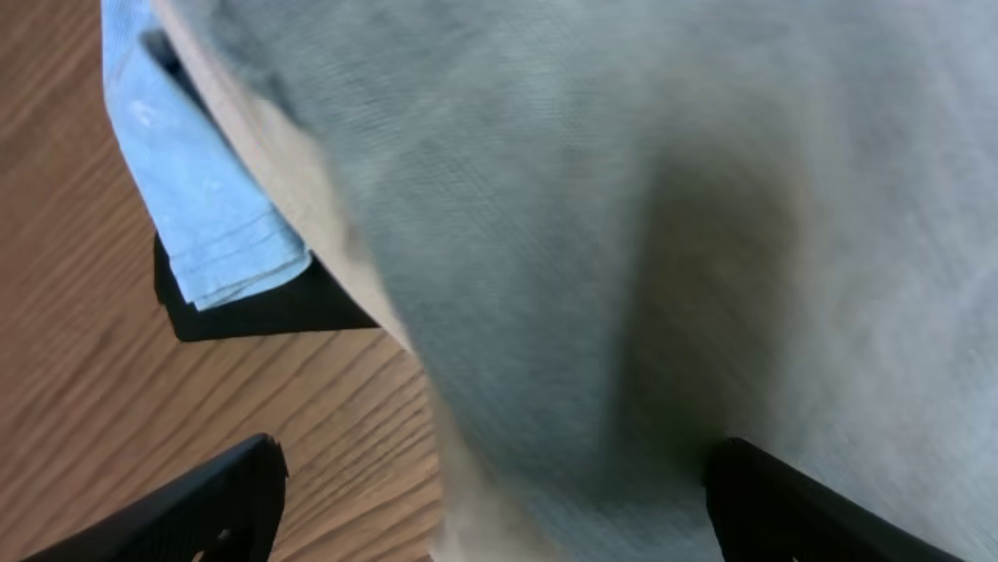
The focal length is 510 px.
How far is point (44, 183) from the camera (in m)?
0.210
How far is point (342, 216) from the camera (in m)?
0.128
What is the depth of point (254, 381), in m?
0.201
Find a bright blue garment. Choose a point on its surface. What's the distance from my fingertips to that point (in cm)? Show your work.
Where the fingertips would meet: at (493, 465), depth ≈ 9.5 cm
Bright blue garment: at (237, 250), depth ≈ 16.2 cm
Forward = object depth − fingertip depth = 16.2 − 9.5 = 6.7 cm
Right of the fingertips ≈ -8.2 cm
Down from the fingertips ≈ -4.4 cm
Straight-line distance = √(forward² + right² + down²) = √(6.7² + (-8.2)² + (-4.4)²) = 11.5 cm
